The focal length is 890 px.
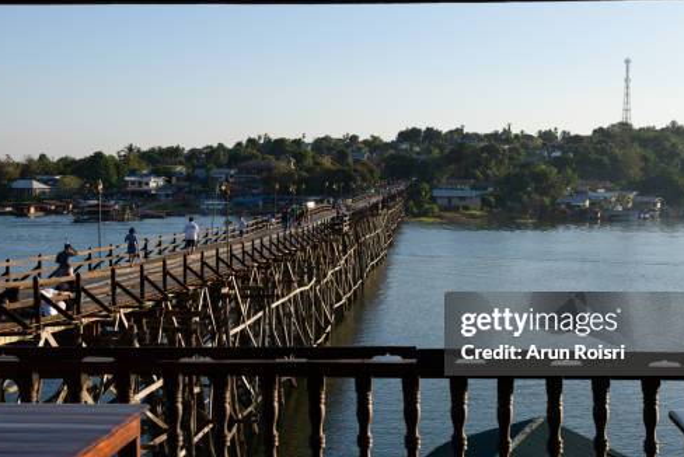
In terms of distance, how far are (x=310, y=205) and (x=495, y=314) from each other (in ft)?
227

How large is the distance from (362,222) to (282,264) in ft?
89.8

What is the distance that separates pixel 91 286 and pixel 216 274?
11.2 feet

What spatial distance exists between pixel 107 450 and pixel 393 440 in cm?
1763

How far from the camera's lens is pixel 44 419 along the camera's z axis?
352 centimetres

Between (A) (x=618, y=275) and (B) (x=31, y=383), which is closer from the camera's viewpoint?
(B) (x=31, y=383)

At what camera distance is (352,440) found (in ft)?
68.2

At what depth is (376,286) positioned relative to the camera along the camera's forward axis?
53.0 m

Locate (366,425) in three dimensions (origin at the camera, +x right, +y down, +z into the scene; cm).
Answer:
(12, 98, 444)

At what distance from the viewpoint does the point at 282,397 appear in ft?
79.3

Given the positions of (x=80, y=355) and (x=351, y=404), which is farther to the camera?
(x=351, y=404)

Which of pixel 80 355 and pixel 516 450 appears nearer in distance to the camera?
pixel 80 355

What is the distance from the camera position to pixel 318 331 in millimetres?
35591

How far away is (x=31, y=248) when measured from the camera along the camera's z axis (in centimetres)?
7872

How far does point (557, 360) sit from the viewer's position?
441cm

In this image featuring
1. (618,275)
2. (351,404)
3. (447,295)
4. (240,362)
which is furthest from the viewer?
(618,275)

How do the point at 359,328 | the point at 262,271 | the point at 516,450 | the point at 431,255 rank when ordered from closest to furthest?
the point at 516,450, the point at 262,271, the point at 359,328, the point at 431,255

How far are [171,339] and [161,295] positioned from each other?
0.98 m

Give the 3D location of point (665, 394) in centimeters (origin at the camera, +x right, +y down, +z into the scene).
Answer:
(883, 454, 2409)

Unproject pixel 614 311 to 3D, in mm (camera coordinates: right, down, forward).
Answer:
(1723, 527, 5585)

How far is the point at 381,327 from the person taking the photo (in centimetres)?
3767

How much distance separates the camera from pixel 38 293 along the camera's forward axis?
1384cm

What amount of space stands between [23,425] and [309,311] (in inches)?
1278
